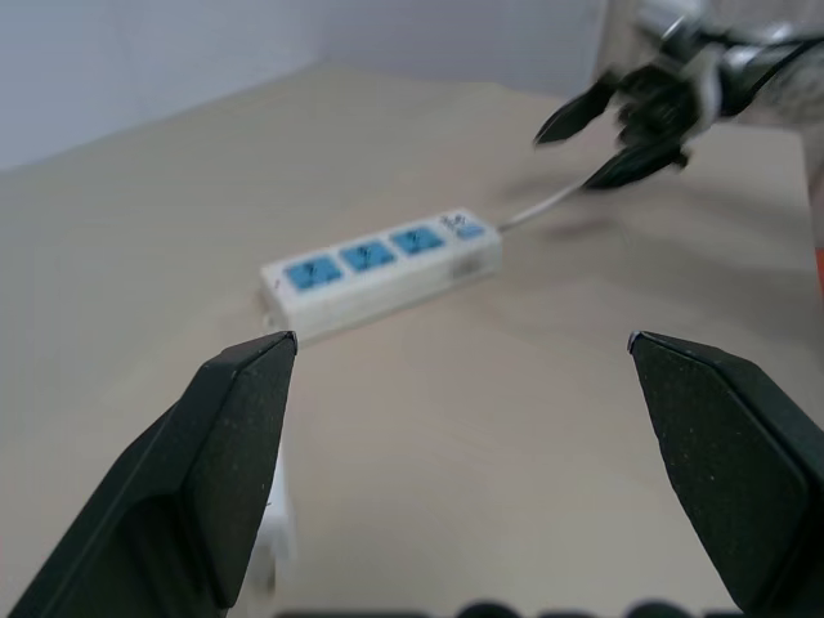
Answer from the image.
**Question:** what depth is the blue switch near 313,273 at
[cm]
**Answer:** 35.4 centimetres

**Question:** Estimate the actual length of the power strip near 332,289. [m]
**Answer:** 0.178 metres

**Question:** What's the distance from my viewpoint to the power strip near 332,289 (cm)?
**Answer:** 33.9 centimetres

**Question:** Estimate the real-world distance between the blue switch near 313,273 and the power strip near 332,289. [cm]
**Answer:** 2.5 centimetres

